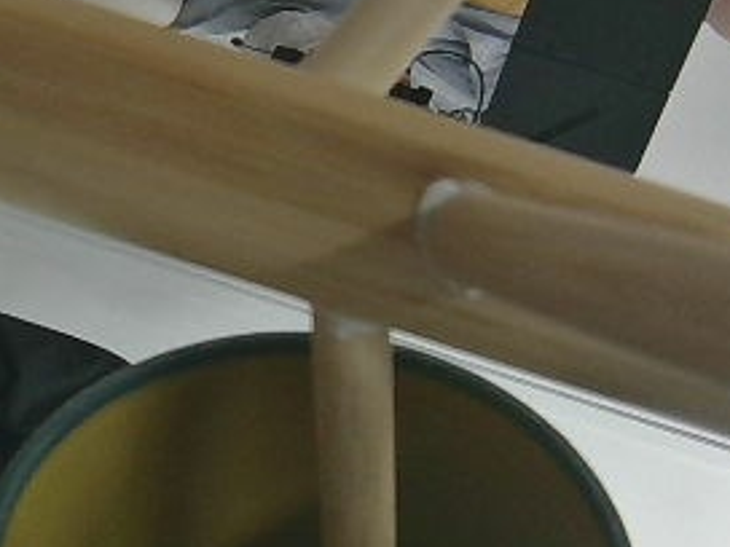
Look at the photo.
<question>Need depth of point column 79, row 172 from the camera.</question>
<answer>13.2 cm</answer>
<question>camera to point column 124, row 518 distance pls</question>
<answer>16.8 cm</answer>
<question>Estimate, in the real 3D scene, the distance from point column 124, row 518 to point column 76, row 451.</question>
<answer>1.8 cm</answer>
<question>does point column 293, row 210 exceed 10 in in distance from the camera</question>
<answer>no</answer>
